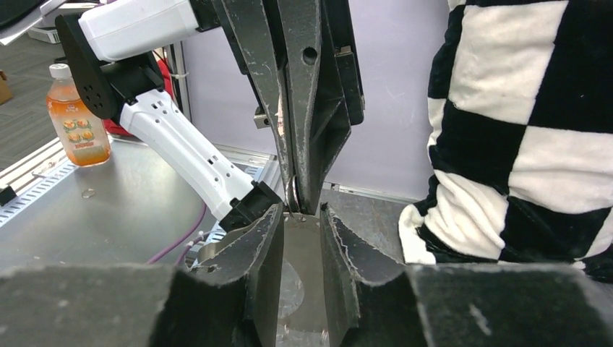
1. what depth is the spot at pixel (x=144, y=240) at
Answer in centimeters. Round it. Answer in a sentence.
The spot at pixel (x=144, y=240) sits 53 centimeters from the camera.
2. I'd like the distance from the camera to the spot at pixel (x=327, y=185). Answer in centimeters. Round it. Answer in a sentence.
The camera sees the spot at pixel (x=327, y=185) at a depth of 73 centimeters.
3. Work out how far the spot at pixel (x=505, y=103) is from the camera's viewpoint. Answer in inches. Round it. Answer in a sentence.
Along the camera's viewing axis, the spot at pixel (x=505, y=103) is 16 inches out.
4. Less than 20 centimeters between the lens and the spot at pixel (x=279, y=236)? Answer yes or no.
Yes
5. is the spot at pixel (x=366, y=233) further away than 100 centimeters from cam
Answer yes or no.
No
